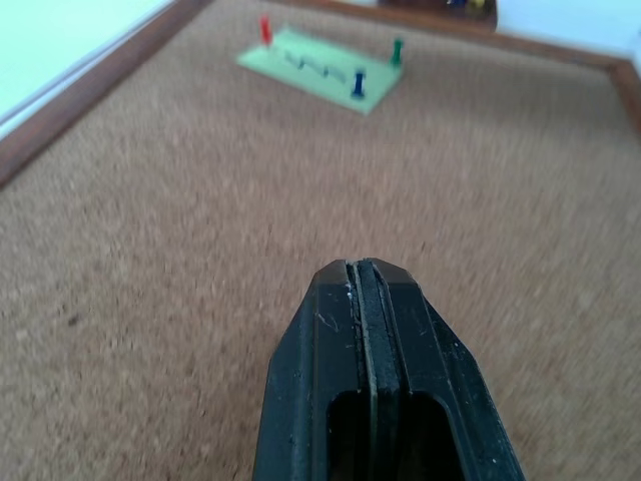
**Question:** What's farther from the viewpoint: the spot at (634,229) or the note located at (321,69)?
**Answer:** the note located at (321,69)

**Question:** distance camera the spot at (551,292)
Report lengths in millimetres. Roughly is fine. Write numbers in words.
**Answer:** one hundred forty-four millimetres

**Question:** Please estimate how far the note located at (321,69) lies from the spot at (634,229). Report lengths in millimetres. Roughly is fine. Write numbers in words.
**Answer:** one hundred seventy-one millimetres

**Question:** Determine whether the spot at (133,420) is located at a distance greater than 250 millimetres from the camera. Write 1 for yes and 0 for no.
**Answer:** 0

**Question:** Based on this photo, what's the distance between the spot at (551,292) and the spot at (592,255)? Report lengths in millimetres. Roughly is fine. Write numbers in words.
**Answer:** thirty-two millimetres

**Question:** how far away is the spot at (346,341) from the spot at (211,205)
Report lengths in millimetres. Roughly is fine. Write numbers in words.
**Answer:** one hundred four millimetres

**Question:** How far into the scene is the spot at (592,255), counting from the camera? Report lengths in millimetres. Roughly is fine. Write numbers in words.
**Answer:** one hundred fifty-eight millimetres

